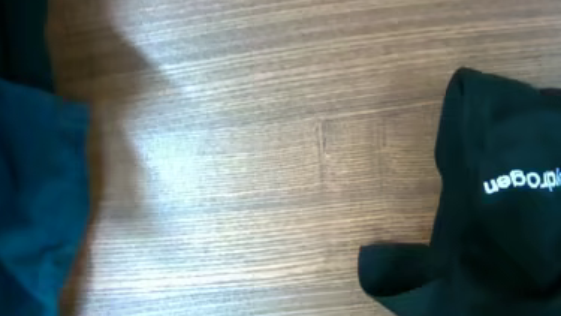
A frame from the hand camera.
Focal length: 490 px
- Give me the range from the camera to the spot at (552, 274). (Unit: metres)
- 0.260 metres
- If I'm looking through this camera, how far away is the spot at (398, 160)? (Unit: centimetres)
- 28.9 centimetres
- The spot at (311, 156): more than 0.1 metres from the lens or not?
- yes
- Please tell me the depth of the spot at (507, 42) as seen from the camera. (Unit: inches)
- 10.8 inches
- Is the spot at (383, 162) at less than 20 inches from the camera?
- yes
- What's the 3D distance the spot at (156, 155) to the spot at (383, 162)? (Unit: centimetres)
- 13.8 centimetres
